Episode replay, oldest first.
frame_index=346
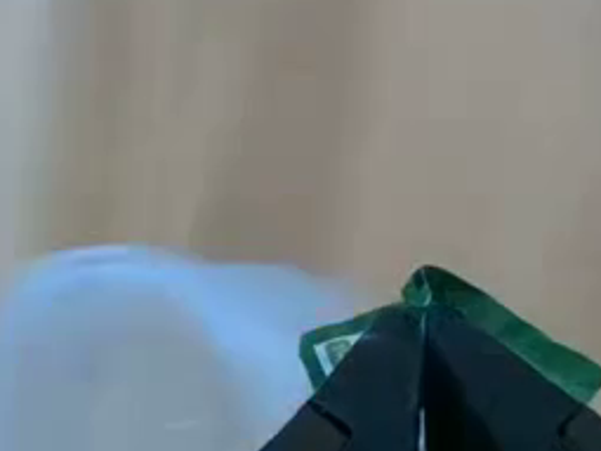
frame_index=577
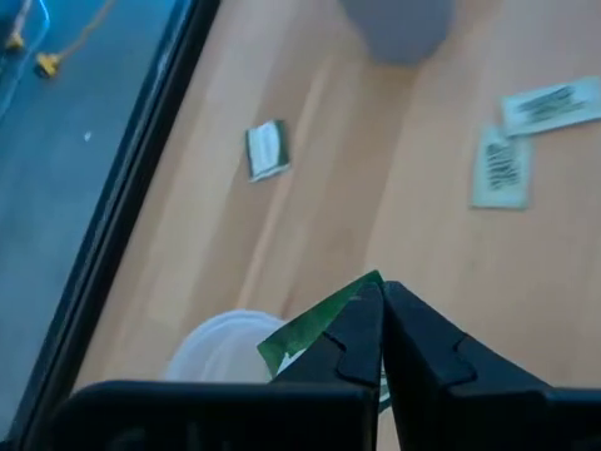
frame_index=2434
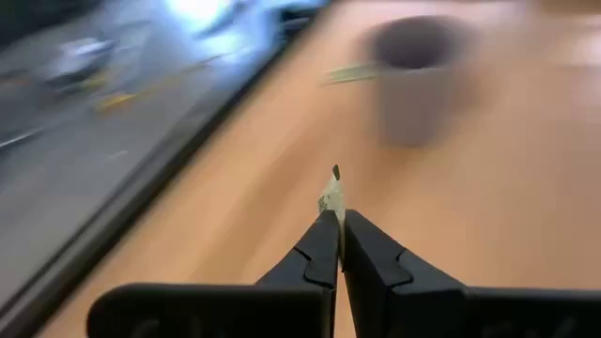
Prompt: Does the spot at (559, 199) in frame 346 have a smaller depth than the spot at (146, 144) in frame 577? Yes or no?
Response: yes

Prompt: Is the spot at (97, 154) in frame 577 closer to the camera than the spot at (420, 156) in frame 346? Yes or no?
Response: no

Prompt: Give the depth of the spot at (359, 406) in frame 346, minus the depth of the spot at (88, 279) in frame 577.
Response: -0.329 meters

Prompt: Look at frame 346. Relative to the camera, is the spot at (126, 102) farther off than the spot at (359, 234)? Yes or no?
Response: yes

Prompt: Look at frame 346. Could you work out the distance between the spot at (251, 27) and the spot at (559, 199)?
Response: about 0.123 meters

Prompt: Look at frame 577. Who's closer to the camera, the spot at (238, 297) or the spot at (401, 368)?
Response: the spot at (401, 368)

